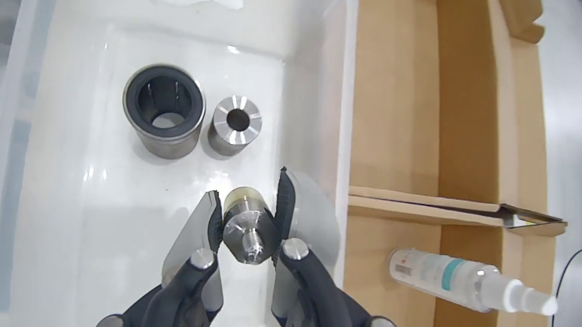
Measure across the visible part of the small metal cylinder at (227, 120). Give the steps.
Physical size ≈ 3.6 cm
Opposite edges: (215, 108), (249, 142)
Size in the image = √((249 − 215)² + (142 − 108)²) = 48 px
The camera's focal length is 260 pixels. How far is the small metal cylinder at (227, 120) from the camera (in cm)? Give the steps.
Distance from the camera = focal length × physical size ÷ size in the image = 260 × 3.6 ÷ 48 = 19.5 cm
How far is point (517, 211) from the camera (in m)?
0.244
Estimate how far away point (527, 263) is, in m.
0.367
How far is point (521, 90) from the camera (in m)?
0.389
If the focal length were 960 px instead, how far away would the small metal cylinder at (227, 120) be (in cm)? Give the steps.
Distance from the camera = focal length × physical size ÷ size in the image = 960 × 3.6 ÷ 48 = 72.0 cm
